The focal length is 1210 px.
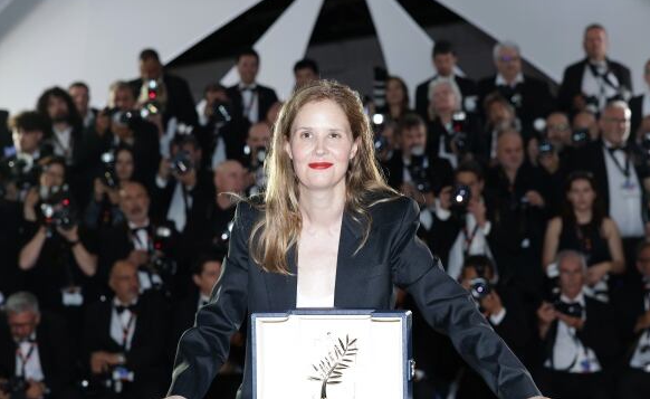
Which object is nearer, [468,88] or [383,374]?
[383,374]

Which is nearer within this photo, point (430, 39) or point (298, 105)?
point (298, 105)

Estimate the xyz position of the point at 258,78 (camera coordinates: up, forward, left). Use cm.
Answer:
(73, 737, 40)

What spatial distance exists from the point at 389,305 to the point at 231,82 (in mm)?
5057

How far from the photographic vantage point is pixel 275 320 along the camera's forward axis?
6.88 feet

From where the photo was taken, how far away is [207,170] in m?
6.35

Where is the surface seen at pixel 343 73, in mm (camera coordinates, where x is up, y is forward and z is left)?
(764, 7343, -112)

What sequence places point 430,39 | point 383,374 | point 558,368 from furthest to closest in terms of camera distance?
point 430,39 → point 558,368 → point 383,374

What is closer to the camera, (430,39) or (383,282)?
(383,282)

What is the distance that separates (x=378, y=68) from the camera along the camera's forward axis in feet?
23.9

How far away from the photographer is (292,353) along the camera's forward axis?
6.84 ft

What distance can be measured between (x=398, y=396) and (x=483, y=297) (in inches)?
145

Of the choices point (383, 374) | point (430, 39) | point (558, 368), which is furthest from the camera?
point (430, 39)

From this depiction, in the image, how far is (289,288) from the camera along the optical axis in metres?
2.33

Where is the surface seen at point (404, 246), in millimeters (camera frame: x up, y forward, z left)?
(-92, 2390, -157)

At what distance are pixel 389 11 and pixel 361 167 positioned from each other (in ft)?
16.7

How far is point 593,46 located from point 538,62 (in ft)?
1.93

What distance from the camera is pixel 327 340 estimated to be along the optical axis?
81.9 inches

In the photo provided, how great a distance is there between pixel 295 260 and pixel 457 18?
520 cm

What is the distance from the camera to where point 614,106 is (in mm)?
6208

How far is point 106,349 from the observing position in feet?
19.4

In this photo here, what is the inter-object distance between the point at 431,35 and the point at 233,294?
5105 mm

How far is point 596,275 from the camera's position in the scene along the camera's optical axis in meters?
5.94
